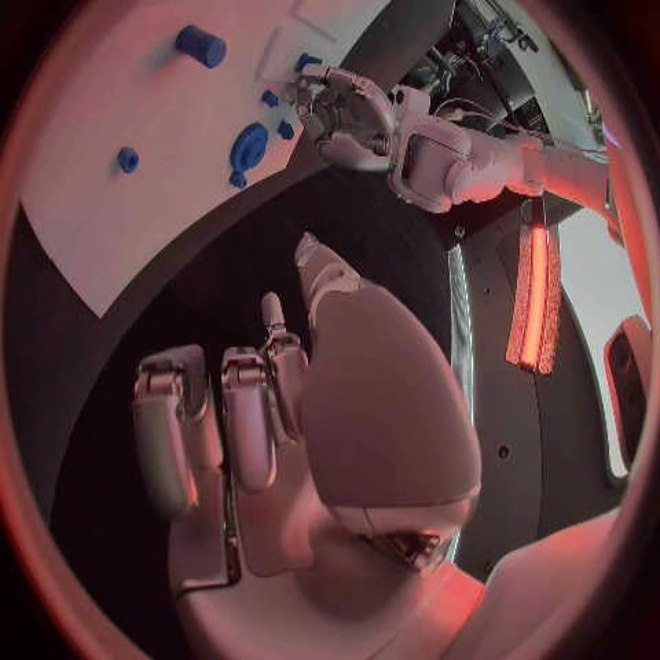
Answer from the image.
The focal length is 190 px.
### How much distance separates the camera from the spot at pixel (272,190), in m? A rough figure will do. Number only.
0.4

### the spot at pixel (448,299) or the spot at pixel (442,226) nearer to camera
spot at pixel (448,299)

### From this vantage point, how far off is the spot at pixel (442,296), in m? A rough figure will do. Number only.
1.8

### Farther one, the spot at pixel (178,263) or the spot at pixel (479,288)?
spot at pixel (479,288)

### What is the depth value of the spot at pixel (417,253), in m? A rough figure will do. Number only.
1.7

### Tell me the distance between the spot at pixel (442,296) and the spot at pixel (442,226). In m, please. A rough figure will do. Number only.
1.3

